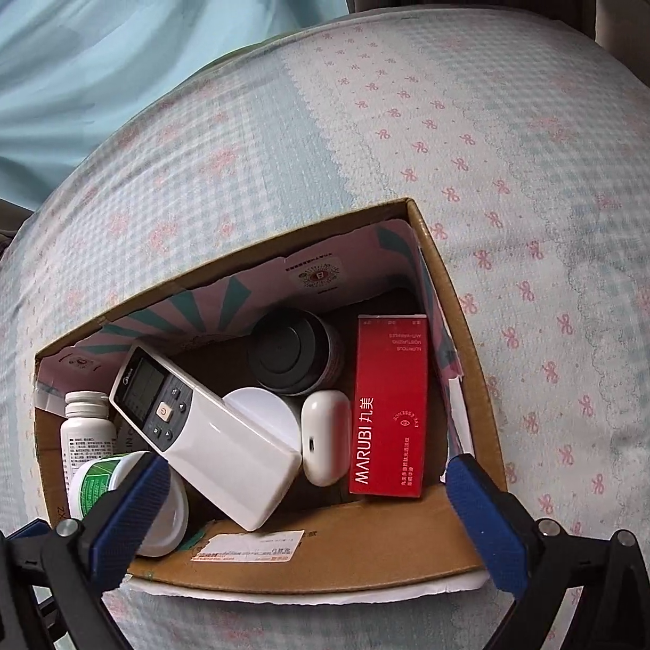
Suppose the picture is shown in a mirror. Does the remote control then appear on the left?
(a) yes
(b) no
(b)
To set a cup down as far from the remote control as possible, which side of the image should it go on, right or left?
(a) left
(b) right
(b)
